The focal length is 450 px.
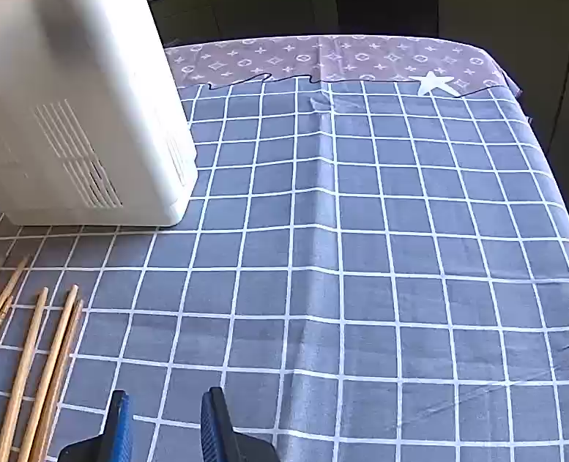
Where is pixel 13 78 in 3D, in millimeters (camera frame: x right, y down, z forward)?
(-119, -76, 174)

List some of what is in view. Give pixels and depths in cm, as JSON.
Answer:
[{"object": "table", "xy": [421, 269], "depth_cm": 22.1}]

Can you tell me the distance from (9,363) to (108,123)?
13.8cm

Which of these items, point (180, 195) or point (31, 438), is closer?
point (31, 438)

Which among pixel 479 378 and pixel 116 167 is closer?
pixel 479 378

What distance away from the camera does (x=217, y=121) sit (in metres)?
0.323

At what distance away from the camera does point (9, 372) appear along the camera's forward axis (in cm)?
19.7

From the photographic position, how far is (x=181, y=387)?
188 mm

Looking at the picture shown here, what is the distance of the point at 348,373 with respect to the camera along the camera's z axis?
7.42 inches

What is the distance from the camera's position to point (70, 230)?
0.869ft

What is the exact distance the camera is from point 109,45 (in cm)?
16.8

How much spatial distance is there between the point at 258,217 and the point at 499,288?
137mm

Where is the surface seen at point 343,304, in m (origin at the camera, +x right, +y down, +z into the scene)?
(0.029, 0.034, 0.212)

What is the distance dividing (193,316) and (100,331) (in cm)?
5.0

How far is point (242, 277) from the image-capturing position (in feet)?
0.742

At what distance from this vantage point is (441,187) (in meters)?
0.259

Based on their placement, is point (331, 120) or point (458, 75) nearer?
point (331, 120)

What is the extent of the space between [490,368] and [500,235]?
8.0 cm
